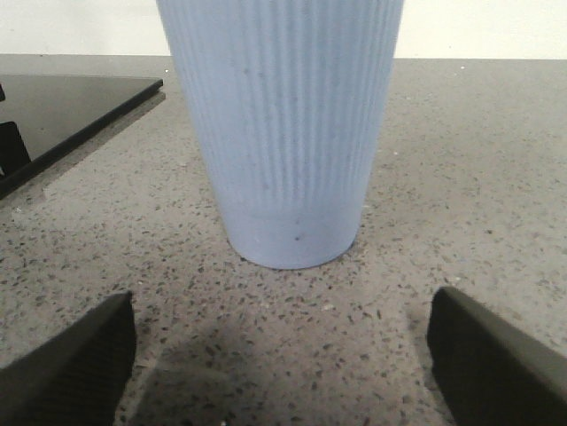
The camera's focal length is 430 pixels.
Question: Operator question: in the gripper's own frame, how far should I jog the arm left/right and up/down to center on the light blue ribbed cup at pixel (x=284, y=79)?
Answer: 0.1 cm to the left, then 6.2 cm up

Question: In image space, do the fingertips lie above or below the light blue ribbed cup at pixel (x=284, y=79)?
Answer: below

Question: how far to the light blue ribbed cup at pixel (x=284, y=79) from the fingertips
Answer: 6.4 cm

